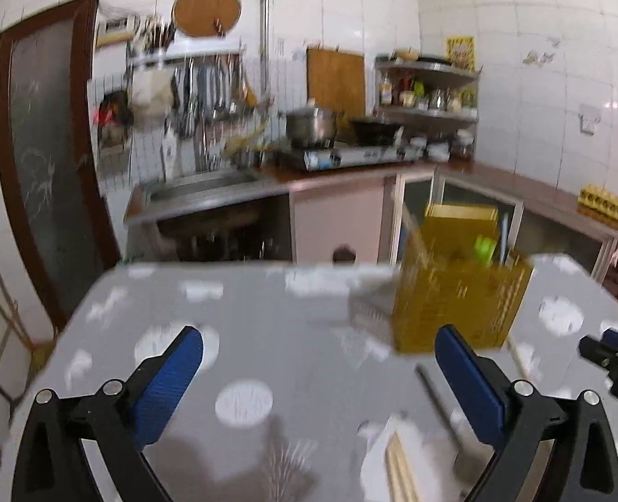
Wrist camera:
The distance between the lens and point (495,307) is 27.9 centimetres.
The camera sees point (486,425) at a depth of 5.9 centimetres.
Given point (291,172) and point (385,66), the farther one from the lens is point (385,66).
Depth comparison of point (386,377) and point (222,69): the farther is point (222,69).
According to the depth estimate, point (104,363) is 28.1 centimetres from the camera.
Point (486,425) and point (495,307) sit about 27.7 centimetres from each other.
